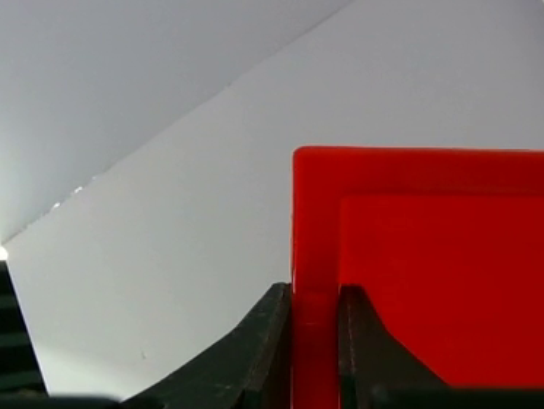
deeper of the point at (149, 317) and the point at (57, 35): point at (149, 317)
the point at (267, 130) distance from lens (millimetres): 723
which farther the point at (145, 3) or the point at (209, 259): point at (209, 259)
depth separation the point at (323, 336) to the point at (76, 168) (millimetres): 693
